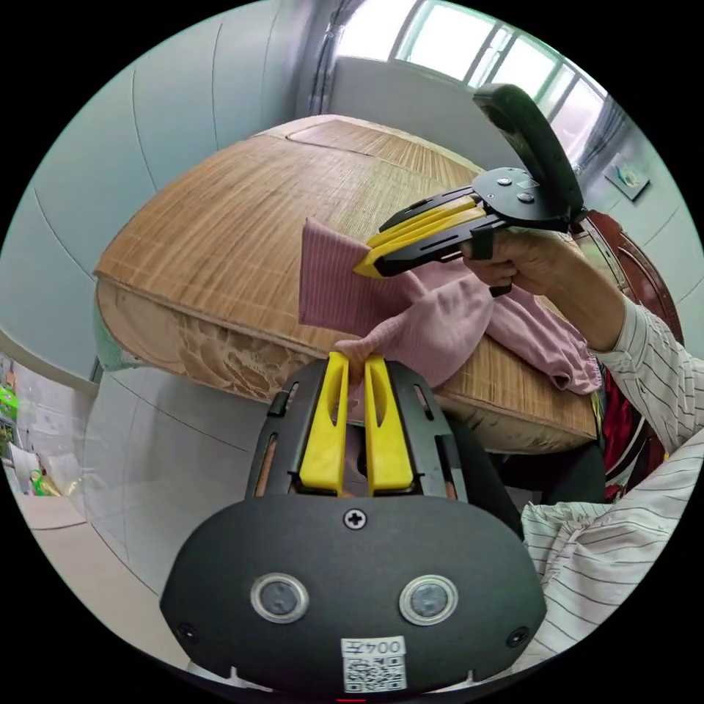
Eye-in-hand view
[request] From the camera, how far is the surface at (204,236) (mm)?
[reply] 411 mm or so.
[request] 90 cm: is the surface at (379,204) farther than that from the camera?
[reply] no
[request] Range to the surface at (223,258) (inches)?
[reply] Maybe 15.7 in.
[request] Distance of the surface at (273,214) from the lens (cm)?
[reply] Maybe 47.4 cm.
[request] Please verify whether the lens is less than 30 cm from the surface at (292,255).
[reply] no
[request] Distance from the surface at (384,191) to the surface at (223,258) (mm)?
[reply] I get 602 mm.
